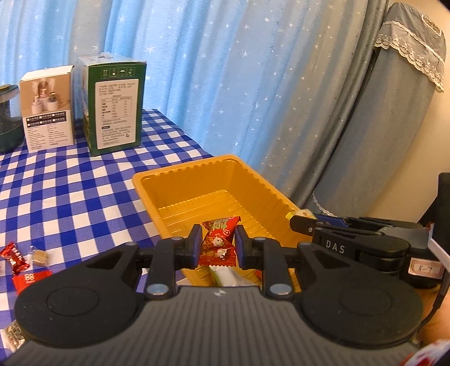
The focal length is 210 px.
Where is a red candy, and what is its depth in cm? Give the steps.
Pixel: (218, 249)
Edges: (217, 265), (221, 218)
Size in pixels = √((221 - 217)² + (265 - 218)²) = 47 px
Real size ≈ 3.4 cm
Depth = focal length · real size / size in pixels = 210 · 3.4 / 47 = 15.2 cm
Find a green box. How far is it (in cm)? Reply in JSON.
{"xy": [113, 80], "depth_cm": 33.9}
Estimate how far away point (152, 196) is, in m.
0.32
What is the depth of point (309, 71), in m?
0.89
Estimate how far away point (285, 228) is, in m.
0.33
